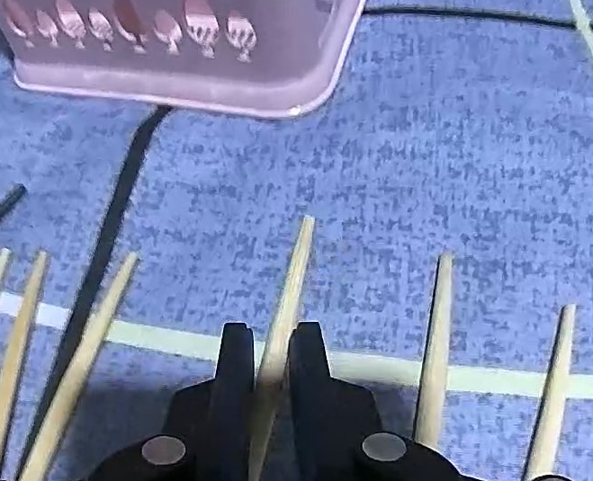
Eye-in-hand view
**Question:** Determine whether the point at (201,447) is positioned farther from the camera than the point at (481,186). Return a boolean.
**Answer:** False

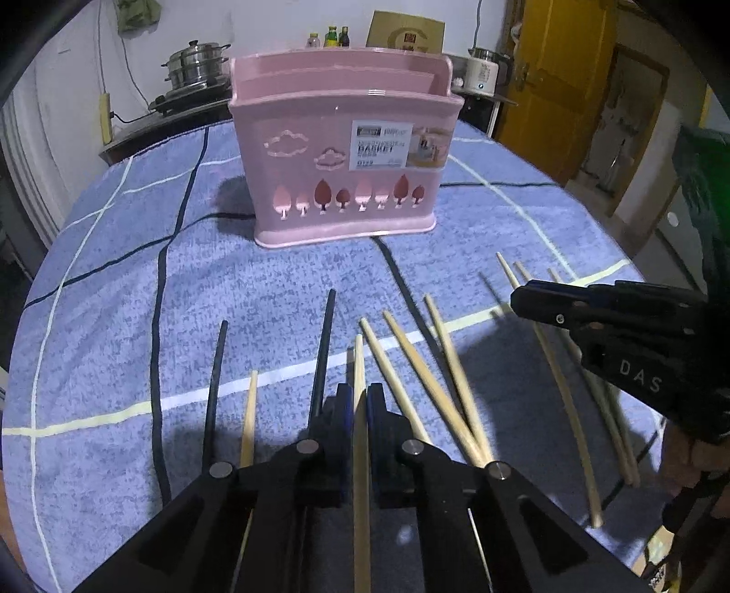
**Question:** Determine whether the point at (568,464) is positioned farther from the camera than the point at (214,284). Return a boolean.
**Answer:** False

